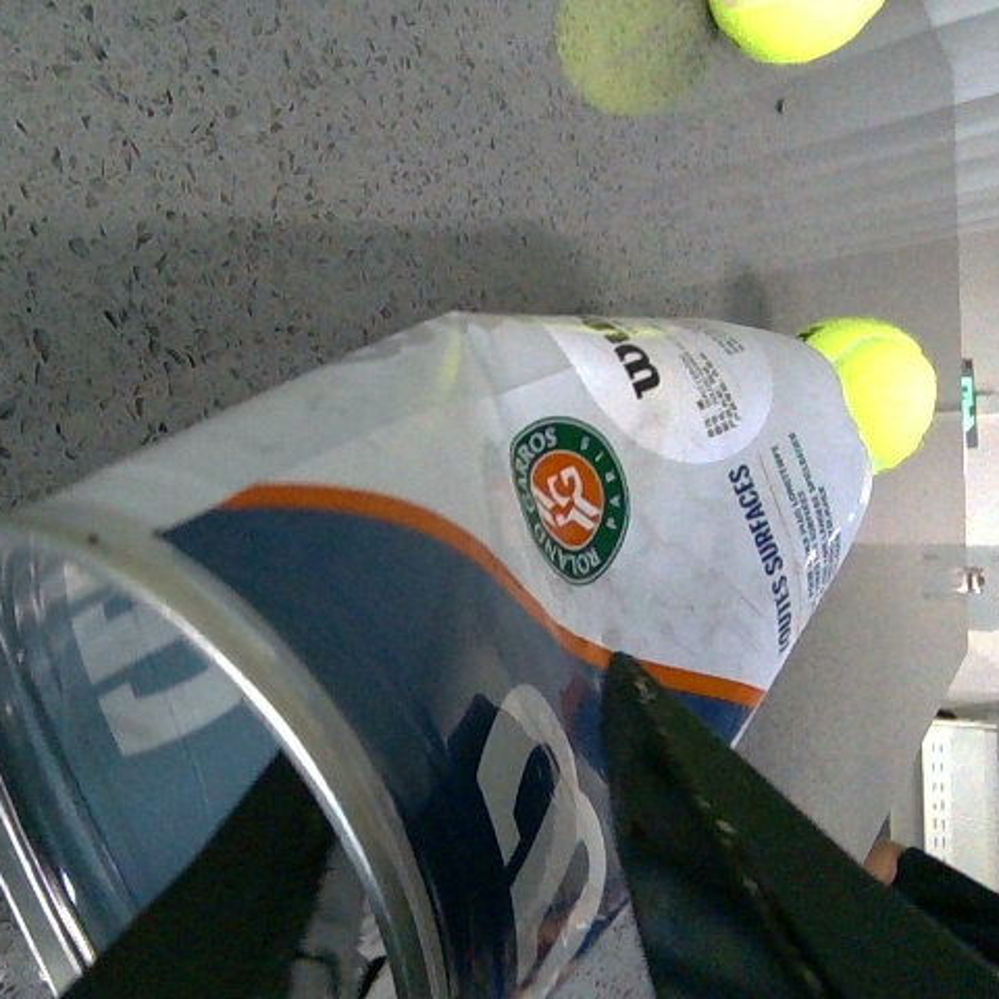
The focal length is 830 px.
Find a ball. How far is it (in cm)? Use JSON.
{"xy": [887, 375], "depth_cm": 31.0}
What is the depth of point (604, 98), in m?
0.247
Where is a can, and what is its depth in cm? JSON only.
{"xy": [483, 463], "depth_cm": 10.6}
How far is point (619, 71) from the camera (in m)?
0.256
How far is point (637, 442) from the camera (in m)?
0.138
